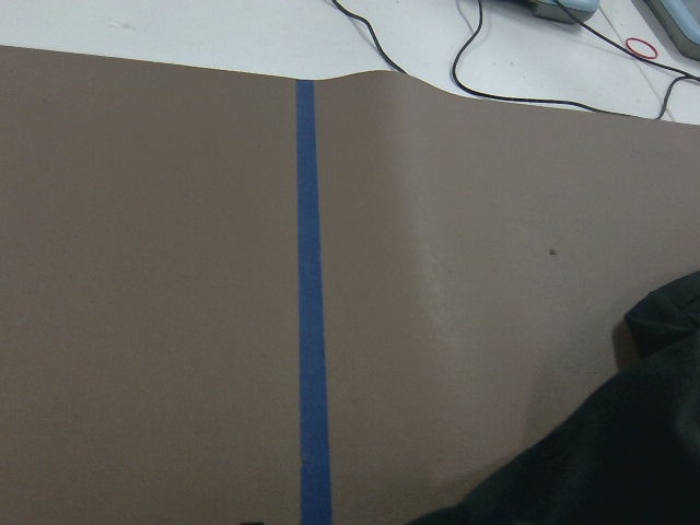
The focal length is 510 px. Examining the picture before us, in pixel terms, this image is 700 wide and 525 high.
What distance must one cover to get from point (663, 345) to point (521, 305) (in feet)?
0.205

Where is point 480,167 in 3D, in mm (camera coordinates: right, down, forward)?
(71, -54, 279)

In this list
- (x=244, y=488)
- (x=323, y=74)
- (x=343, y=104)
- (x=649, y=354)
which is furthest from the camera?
(x=323, y=74)

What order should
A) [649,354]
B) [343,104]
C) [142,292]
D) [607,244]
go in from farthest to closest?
[343,104] > [607,244] > [649,354] > [142,292]

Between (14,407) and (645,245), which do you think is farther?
(645,245)

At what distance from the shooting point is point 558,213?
10.60 inches

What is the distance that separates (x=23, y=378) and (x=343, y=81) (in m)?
0.220

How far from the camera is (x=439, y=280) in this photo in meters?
0.230

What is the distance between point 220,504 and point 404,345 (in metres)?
0.090

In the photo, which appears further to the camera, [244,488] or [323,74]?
[323,74]

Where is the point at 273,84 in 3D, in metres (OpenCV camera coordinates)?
(-0.044, -0.103, 0.290)

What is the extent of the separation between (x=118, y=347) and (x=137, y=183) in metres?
0.082

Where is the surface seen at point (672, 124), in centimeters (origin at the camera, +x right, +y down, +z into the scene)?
(21.5, -9.5, 33.9)

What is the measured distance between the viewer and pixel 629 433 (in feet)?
0.608

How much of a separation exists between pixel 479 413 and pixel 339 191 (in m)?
0.121

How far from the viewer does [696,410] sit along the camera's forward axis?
185mm

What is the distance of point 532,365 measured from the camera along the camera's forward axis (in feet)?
0.699

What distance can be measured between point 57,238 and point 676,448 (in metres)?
0.249

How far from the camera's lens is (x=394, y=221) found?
9.67 inches

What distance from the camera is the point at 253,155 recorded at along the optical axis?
0.255m

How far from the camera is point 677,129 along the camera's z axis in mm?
336

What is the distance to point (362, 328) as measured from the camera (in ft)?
0.685

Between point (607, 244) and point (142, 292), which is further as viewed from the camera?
point (607, 244)
